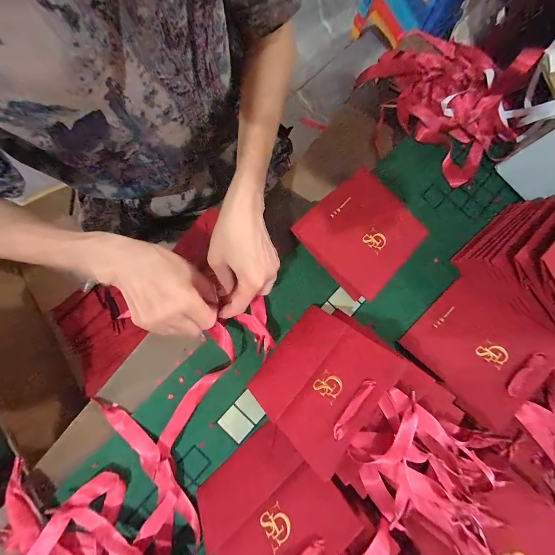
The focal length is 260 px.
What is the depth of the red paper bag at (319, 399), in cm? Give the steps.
Opposite edges: (389, 351), (311, 467)
True size ≈ 16.4 cm
Size in the image = √((389 - 311)² + (467 - 351)²) = 140 px
Distance = focal length × true size / size in the image = 260 × 16.4 / 140 = 30.5 cm
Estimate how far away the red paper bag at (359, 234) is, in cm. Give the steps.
Opposite edges: (319, 201), (391, 278)
True size ≈ 15.0 cm
Size in the image = √((391 - 319)² + (278 - 201)²) = 105 px
Distance = focal length × true size / size in the image = 260 × 15.0 / 105 = 37.1 cm
